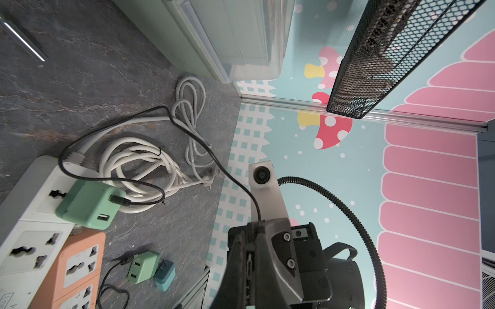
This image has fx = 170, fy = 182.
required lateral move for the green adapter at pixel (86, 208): left
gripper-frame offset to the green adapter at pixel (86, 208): left: 0.163 m / down: 0.038 m / forward: 0.066 m
